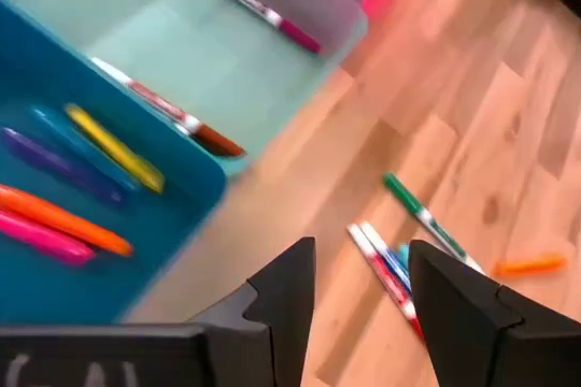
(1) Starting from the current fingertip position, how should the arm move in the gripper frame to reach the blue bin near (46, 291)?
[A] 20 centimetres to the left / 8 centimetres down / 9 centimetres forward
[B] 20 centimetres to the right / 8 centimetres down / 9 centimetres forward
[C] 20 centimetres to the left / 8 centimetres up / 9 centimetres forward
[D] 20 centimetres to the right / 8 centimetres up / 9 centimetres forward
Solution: [A]
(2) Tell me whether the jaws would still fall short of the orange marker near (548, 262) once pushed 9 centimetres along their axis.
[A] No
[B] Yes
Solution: [B]
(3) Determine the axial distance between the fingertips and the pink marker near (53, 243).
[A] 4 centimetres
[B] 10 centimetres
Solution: [B]
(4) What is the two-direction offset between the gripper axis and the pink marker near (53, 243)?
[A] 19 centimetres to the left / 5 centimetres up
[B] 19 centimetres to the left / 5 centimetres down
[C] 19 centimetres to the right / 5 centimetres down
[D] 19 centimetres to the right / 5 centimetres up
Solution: [B]
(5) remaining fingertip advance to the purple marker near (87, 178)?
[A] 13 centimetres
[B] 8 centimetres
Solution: [A]
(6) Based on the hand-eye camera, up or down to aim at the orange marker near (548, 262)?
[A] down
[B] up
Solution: [A]
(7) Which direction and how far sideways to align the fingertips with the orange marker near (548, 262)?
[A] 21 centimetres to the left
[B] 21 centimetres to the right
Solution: [B]
